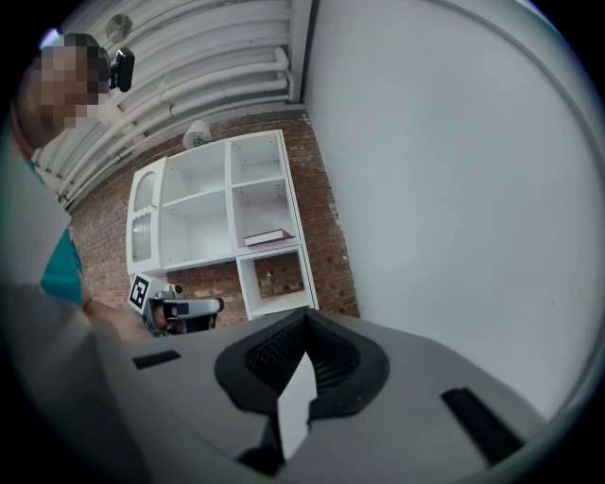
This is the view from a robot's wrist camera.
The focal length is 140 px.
Of the two, the spot at <425, 194> and the brick wall near <325, 247>, which is closest to the camera?
spot at <425, 194>
What distance is the spot at <335, 285> from the camera at (centimeters)? Leave out the unit.
91.6
distance from camera to the spot at <199, 145> (centimeters)? Leave out the unit.
77.2
